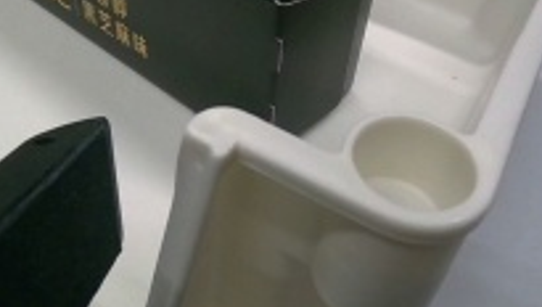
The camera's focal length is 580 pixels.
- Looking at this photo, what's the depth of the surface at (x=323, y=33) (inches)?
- The depth is 6.2 inches.
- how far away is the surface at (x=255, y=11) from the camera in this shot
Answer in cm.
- 14.1 centimetres from the camera.
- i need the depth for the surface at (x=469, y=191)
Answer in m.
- It's about 0.069 metres away.
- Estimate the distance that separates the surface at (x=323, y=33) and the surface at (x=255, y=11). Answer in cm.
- They're about 2.4 centimetres apart.
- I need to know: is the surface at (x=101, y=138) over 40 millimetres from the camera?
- Yes
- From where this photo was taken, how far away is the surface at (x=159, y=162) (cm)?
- I'd estimate 17.4 centimetres.
